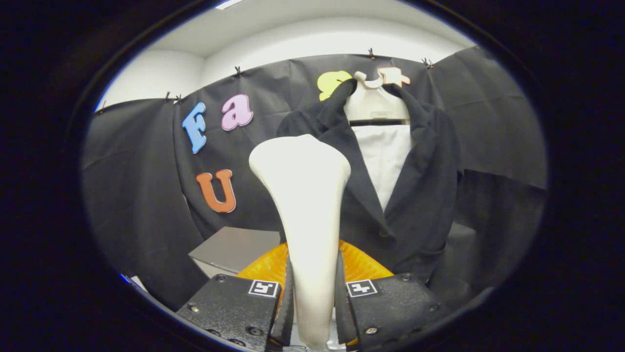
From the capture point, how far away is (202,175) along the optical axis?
781mm

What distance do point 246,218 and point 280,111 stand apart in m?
0.708

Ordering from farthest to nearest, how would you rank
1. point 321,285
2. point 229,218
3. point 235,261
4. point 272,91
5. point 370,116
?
point 229,218, point 272,91, point 235,261, point 370,116, point 321,285

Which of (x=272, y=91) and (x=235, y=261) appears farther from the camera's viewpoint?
(x=272, y=91)

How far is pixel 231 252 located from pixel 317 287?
1.785 feet

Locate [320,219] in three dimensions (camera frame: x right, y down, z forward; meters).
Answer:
(0.003, 0.036, 0.113)

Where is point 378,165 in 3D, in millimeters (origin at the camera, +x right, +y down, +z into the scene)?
(113, -27, 274)

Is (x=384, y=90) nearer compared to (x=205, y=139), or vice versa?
(x=384, y=90)

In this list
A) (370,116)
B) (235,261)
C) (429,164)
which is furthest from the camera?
(235,261)

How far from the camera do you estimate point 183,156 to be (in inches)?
28.50

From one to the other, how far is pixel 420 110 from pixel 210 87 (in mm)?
1062

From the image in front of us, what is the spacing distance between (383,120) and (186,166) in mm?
1081

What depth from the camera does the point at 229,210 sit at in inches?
33.09

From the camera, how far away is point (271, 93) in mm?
665

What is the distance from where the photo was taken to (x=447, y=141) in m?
0.236

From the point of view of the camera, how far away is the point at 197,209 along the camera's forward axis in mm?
794

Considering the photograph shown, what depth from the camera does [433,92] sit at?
23.38 inches

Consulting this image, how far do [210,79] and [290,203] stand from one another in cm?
111.9

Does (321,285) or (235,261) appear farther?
(235,261)

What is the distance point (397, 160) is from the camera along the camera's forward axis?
265 mm

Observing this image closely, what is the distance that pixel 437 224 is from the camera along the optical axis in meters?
0.251

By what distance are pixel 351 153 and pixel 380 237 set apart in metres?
0.193

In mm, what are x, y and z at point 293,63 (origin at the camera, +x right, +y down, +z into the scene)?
(-125, -705, 613)
